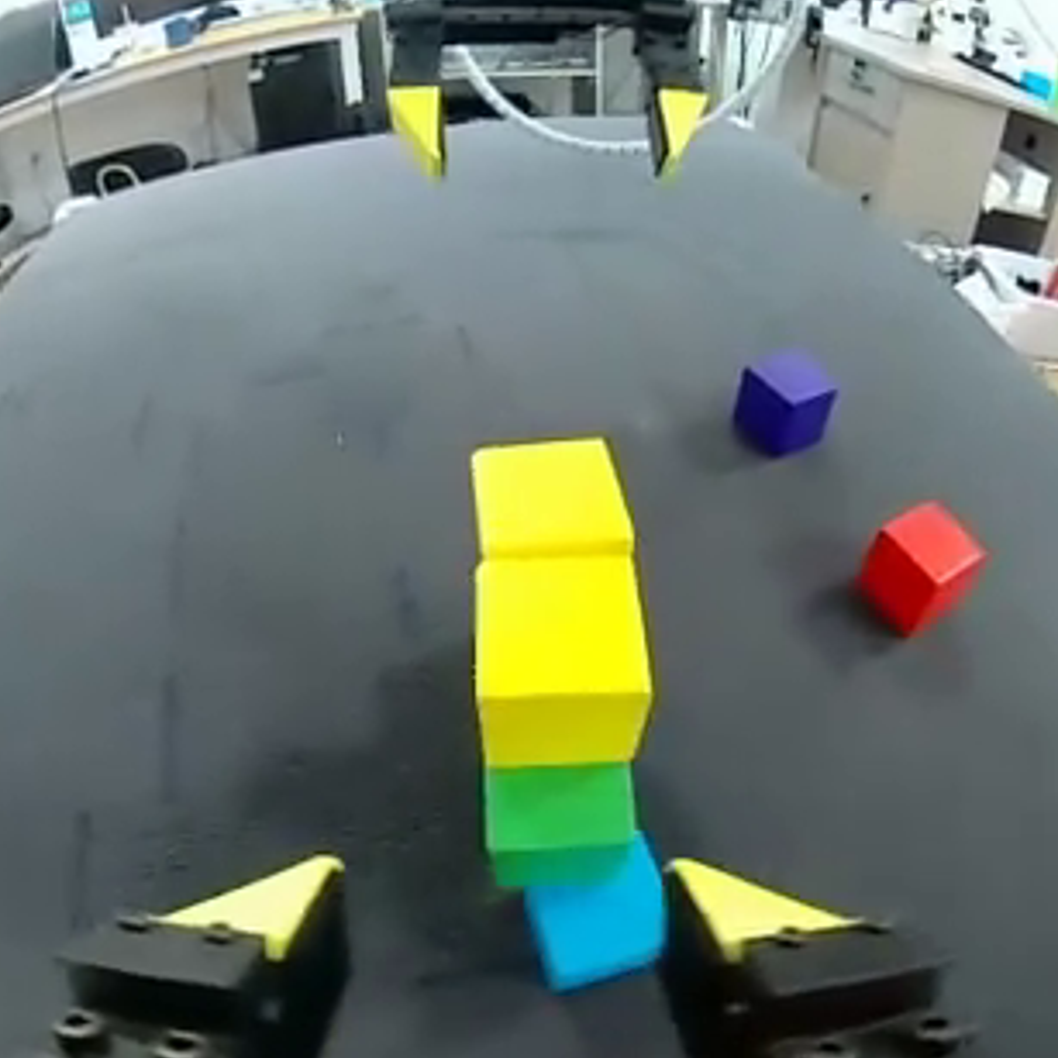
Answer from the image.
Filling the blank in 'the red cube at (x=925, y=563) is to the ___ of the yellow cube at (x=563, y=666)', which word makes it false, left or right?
left

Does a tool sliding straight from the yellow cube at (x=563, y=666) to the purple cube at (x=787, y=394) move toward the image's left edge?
no

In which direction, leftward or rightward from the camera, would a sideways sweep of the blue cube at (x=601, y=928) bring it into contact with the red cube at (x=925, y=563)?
rightward

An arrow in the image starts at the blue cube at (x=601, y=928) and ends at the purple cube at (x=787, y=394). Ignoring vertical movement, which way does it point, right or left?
right

